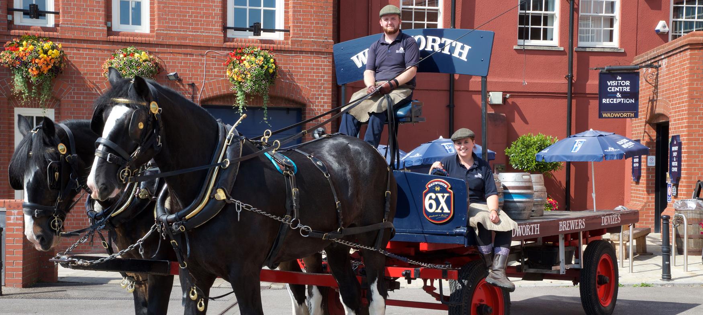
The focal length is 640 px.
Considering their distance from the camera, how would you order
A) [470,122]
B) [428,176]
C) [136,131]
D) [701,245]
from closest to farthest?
[136,131] < [428,176] < [701,245] < [470,122]

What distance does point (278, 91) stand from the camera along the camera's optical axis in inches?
532

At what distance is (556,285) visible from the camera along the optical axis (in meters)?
10.3

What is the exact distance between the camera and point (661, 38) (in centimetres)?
1612

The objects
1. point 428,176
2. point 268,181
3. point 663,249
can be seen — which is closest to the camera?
point 268,181

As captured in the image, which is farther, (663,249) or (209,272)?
(663,249)

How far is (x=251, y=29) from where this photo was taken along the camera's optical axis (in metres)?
13.6

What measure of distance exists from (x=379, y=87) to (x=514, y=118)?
10.4 meters

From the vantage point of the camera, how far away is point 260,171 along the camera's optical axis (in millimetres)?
4270

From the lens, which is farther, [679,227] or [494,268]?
[679,227]

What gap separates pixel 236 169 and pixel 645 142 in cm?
1366

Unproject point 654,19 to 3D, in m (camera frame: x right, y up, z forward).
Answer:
(7.60, 3.45, 16.09)

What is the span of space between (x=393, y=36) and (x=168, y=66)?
7.84 metres

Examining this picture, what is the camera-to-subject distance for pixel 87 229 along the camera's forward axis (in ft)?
16.1

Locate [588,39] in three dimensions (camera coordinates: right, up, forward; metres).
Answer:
(5.99, 2.97, 16.19)

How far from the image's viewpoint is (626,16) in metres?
16.0

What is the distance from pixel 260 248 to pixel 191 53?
388 inches

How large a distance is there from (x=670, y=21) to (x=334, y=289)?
44.4 feet

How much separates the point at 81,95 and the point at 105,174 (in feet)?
33.2

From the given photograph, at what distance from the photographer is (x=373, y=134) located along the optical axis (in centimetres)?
610

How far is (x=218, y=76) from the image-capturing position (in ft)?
43.8

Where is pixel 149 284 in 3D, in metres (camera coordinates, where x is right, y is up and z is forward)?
(-1.53, -0.96, 4.86)

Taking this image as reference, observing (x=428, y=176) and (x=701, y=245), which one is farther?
(x=701, y=245)
